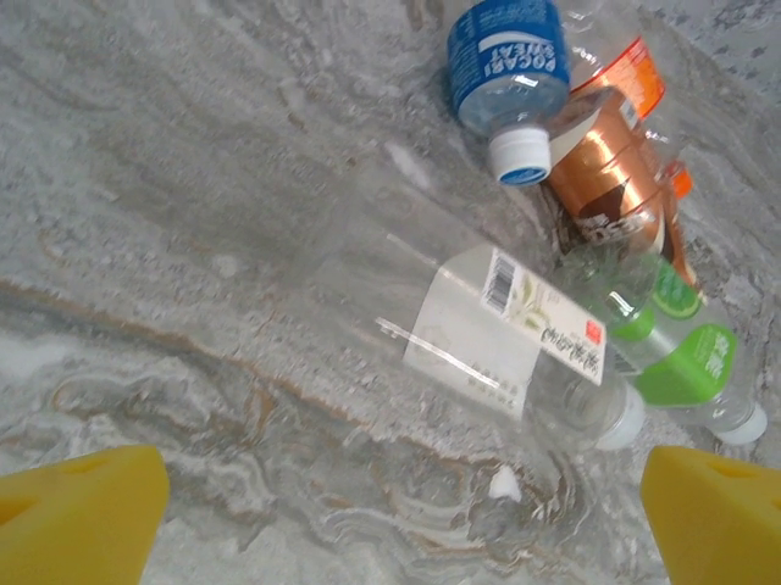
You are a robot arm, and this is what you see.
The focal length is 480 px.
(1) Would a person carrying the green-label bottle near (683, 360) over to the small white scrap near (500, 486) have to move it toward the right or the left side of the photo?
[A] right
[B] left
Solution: B
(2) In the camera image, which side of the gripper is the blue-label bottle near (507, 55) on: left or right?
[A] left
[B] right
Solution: B
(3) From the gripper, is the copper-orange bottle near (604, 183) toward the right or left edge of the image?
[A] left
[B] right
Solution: B
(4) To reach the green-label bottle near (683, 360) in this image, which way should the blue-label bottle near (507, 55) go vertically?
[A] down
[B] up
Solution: A
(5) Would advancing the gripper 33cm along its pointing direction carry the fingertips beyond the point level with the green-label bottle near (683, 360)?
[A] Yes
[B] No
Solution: A
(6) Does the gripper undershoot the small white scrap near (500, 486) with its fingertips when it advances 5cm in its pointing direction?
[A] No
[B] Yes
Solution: B
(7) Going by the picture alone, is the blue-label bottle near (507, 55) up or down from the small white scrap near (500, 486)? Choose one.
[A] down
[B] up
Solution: B
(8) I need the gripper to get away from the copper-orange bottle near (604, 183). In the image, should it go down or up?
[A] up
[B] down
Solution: B
